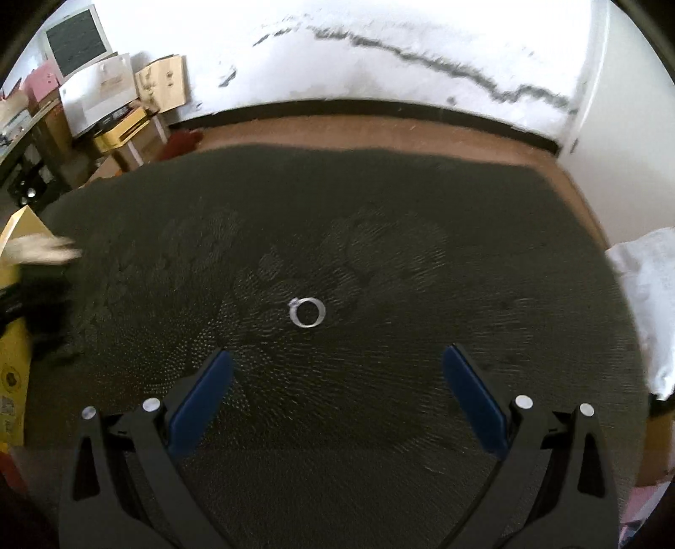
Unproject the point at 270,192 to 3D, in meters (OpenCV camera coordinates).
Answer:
(-0.063, -0.077, 0.223)

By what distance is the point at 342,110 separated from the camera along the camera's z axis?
3.885 feet

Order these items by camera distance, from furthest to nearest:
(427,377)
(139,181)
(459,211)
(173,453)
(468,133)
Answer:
(468,133), (139,181), (459,211), (427,377), (173,453)

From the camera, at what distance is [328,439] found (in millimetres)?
119

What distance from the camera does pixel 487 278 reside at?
166mm

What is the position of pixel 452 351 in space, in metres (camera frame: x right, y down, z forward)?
(0.047, 0.031, 0.097)

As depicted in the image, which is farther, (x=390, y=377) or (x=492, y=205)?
(x=492, y=205)

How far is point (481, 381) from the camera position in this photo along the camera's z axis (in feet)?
0.250

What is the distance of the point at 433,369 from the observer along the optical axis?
137 mm

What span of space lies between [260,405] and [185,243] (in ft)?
0.503

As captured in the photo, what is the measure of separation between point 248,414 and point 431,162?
0.895 feet

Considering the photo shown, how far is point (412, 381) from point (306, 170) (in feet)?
0.681

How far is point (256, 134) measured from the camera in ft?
3.852

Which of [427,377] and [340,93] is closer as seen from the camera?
[427,377]

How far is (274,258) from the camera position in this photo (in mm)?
184

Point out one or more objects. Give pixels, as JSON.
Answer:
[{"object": "ring", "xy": [308, 311]}]

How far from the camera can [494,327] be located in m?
0.146

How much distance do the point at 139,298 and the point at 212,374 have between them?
0.473 feet
